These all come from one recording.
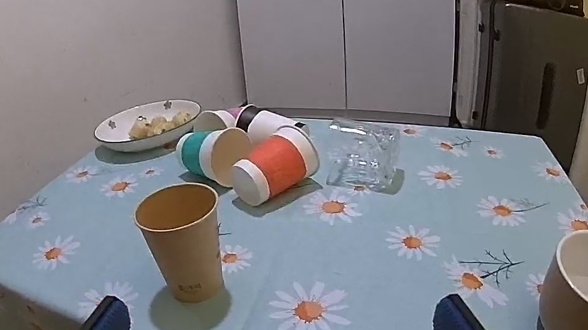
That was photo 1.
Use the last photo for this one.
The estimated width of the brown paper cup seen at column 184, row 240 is 5.8cm.
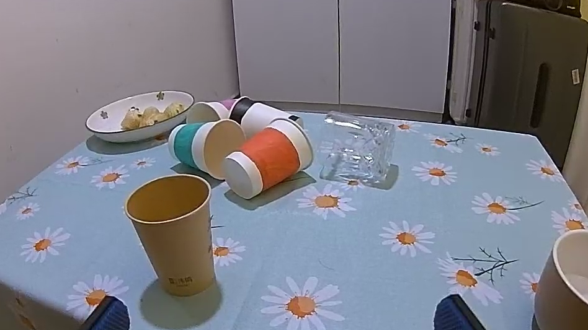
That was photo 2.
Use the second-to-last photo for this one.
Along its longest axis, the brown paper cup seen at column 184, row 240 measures 10.3cm.
